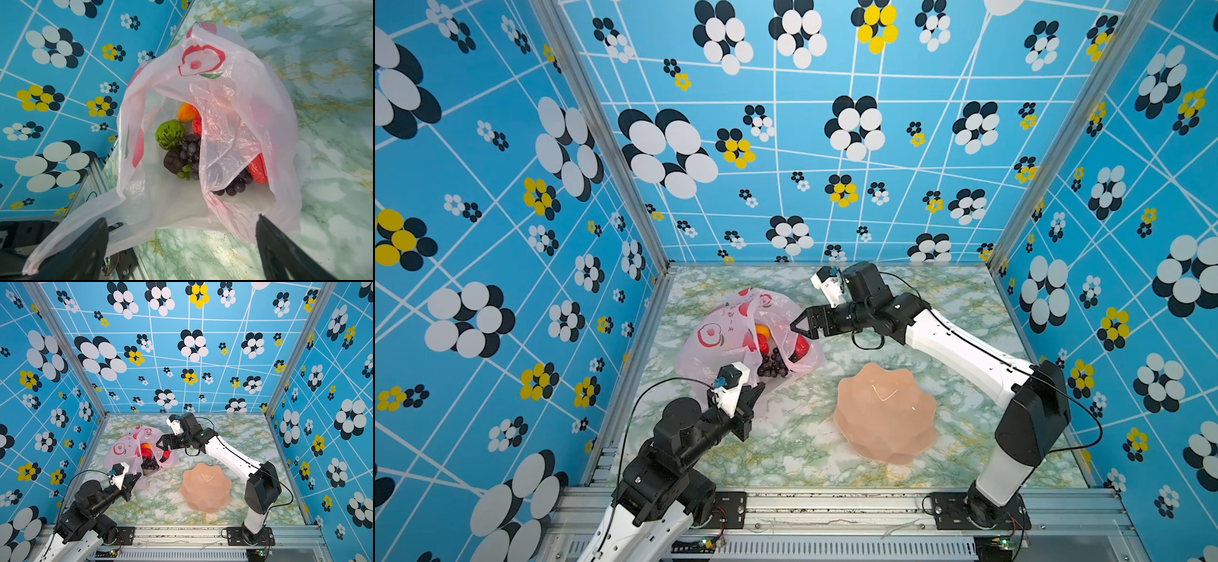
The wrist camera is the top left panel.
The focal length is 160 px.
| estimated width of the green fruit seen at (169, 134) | 0.068 meters |
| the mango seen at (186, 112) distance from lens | 0.360 meters |
